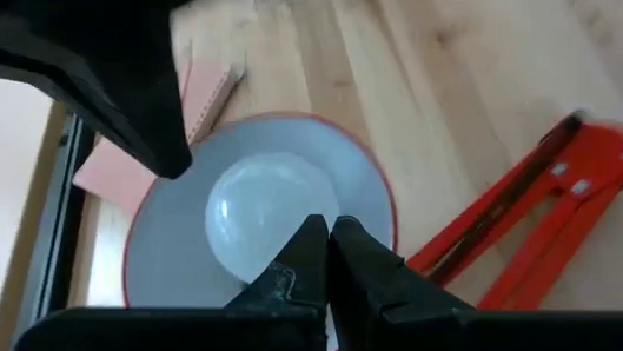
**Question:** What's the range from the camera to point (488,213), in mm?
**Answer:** 243 mm

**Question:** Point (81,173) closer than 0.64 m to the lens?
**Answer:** Yes

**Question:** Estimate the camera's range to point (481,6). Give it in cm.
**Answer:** 32.0 cm

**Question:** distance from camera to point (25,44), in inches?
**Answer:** 4.0 in

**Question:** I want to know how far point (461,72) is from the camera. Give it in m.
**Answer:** 0.303 m

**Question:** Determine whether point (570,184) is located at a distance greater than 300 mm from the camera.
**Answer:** No

